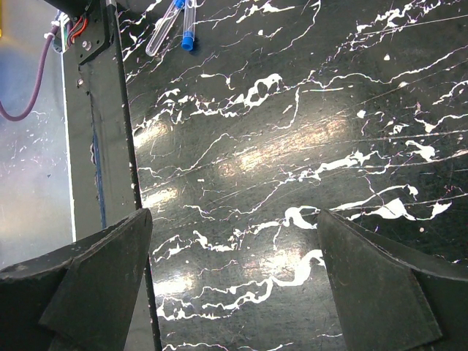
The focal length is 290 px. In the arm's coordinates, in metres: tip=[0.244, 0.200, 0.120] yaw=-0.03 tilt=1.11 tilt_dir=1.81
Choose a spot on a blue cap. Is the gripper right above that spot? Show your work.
Blue cap: pixel (187, 39)
Spot straight below the gripper: (296, 220)
Error right in the picture ≈ -0.114 m
Error up in the picture ≈ 0.206 m
Picture right, in the arm's axes = (cos(yaw), sin(yaw)) = (cos(-0.03), sin(-0.03)) = (1.000, -0.030)
Picture up, in the arm's axes = (-sin(yaw), cos(yaw)) = (0.030, 1.000)
Move = error right · picture right + error up · picture up = -0.114 · (1.000, -0.030) + 0.206 · (0.030, 1.000) = (-0.108, 0.209) m
Goal = tip + move = (0.244, 0.200) + (-0.108, 0.209) = (0.136, 0.409) m
Length of the move = √((-0.108)² + 0.209²) = 0.235 m
Lined up (within 0.02 m)? 0.235 ≥ 0.02, so no
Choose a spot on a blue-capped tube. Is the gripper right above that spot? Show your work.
Blue-capped tube: pixel (164, 23)
Spot straight below the gripper: (296, 220)
Error right in the picture ≈ -0.160 m
Error up in the picture ≈ 0.250 m
Picture right, in the arm's axes = (cos(yaw), sin(yaw)) = (cos(-0.03), sin(-0.03)) = (1.000, -0.030)
Picture up, in the arm's axes = (-sin(yaw), cos(yaw)) = (0.030, 1.000)
Move = error right · picture right + error up · picture up = -0.160 · (1.000, -0.030) + 0.250 · (0.030, 1.000) = (-0.152, 0.255) m
Goal = tip + move = (0.244, 0.200) + (-0.152, 0.255) = (0.092, 0.455) m
Length of the move = √((-0.152)² + 0.255²) = 0.297 m
Lined up (within 0.02 m)? 0.297 ≥ 0.02, so no
